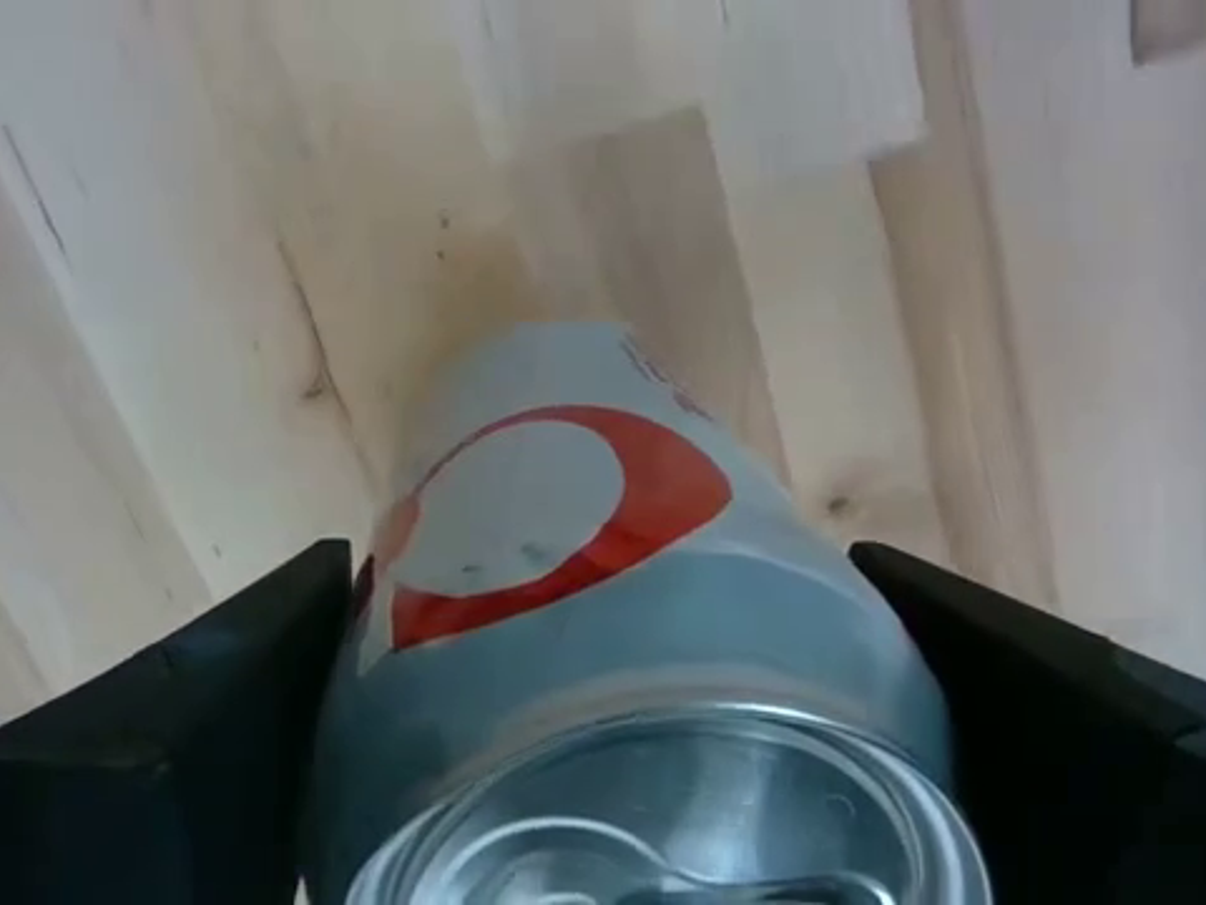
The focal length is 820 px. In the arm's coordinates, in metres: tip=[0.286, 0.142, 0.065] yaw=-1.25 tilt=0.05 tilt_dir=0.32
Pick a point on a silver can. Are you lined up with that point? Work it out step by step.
Silver can: pixel (619, 632)
Where the gripper would land: (629, 585)
Gap right in the image ≈ -0.004 m
Gap up in the image ≈ 0.015 m (measured parallel to the ground, though from here the point appears below the landing spot)
Image right, in the arm's axes = (cos(yaw), sin(yaw)) = (cos(-1.25), sin(-1.25)) = (0.315, -0.949)
Image up, in the arm's axes = (-sin(yaw), cos(yaw)) = (0.949, 0.315)
Move = gap right · image right + gap up · image up = -0.004 · (0.315, -0.949) + 0.015 · (0.949, 0.315) = (0.013, 0.009) m
New position = tip + move = (0.286, 0.142) + (0.013, 0.009) = (0.299, 0.151) m
Length of the move = √(0.013² + 0.009²) = 0.016 m
Lined up (within 0.02 m)? 0.016 < 0.02, so yes
